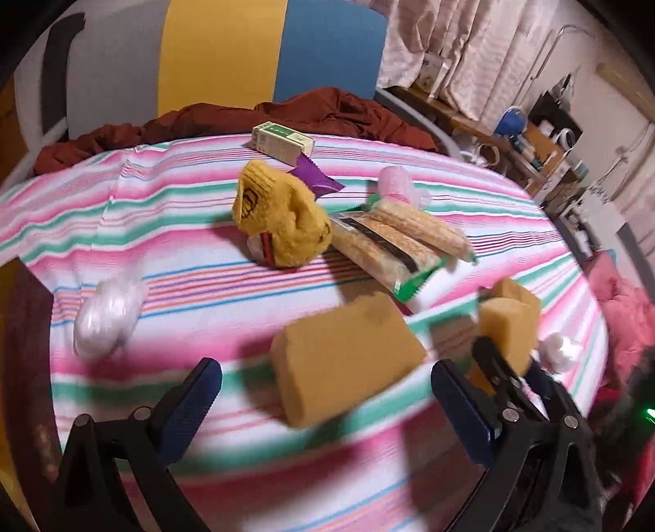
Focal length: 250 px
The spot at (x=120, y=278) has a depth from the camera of 12.8 cm.
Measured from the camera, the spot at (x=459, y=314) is 20.6 cm away.
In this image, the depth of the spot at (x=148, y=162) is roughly 22.6 cm.
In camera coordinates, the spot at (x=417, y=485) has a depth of 11.6 cm.
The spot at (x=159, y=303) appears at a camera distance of 14.4 cm.
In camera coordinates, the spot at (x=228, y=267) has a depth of 17.3 cm.
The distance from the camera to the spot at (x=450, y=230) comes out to 19.5 cm.
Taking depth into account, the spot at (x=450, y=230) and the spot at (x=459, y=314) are 7.6 cm apart.
